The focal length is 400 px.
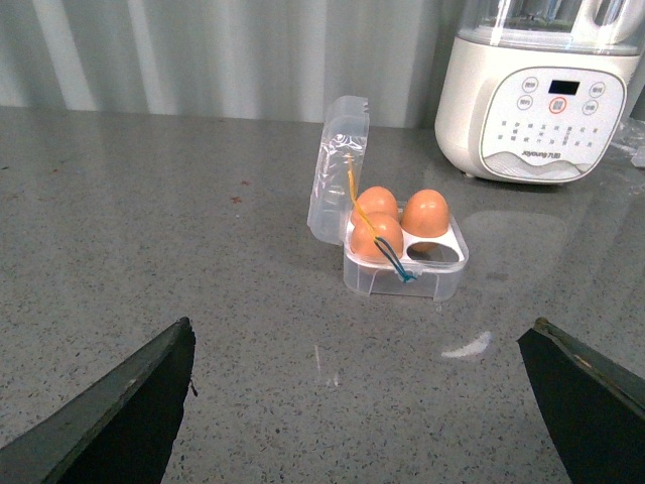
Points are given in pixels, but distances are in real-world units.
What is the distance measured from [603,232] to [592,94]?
15.5 cm

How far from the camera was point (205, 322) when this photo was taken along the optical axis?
0.964ft

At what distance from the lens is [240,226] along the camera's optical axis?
0.414 meters

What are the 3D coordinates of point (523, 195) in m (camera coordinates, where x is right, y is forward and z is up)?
(0.259, 0.514, 0.068)

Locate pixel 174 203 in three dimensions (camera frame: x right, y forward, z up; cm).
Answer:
(-16.5, 45.2, 5.1)

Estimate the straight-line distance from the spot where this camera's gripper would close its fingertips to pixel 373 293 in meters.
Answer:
0.232

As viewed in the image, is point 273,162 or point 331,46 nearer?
point 273,162

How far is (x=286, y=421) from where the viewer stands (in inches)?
9.02

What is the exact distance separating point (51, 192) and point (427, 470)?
1.585 feet

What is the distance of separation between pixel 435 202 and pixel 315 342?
0.161 meters

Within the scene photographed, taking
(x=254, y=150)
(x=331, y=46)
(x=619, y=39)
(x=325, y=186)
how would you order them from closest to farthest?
(x=325, y=186)
(x=619, y=39)
(x=254, y=150)
(x=331, y=46)

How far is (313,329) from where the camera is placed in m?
0.293

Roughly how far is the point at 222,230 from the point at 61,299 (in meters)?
0.152

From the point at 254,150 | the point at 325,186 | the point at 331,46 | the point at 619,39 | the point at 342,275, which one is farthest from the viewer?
the point at 331,46

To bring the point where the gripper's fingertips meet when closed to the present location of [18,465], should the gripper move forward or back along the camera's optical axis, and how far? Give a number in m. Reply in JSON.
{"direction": "back", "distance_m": 0.045}

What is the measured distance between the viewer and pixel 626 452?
7.2cm

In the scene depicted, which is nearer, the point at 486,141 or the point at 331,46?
the point at 486,141

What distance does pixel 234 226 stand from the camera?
41.3 cm

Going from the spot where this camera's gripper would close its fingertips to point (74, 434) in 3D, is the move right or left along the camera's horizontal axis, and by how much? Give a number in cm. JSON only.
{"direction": "left", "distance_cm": 4.8}

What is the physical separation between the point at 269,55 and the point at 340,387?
621mm

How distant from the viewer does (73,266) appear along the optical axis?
0.344 m

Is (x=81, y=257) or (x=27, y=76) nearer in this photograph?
(x=81, y=257)

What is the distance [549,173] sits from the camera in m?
0.500

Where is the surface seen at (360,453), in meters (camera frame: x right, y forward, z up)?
(0.021, 0.215, -0.110)

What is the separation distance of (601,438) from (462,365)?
7.94 inches

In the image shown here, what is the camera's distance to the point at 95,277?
33.3 centimetres

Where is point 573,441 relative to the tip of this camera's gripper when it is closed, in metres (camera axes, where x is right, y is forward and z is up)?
(0.044, -0.018, -0.019)
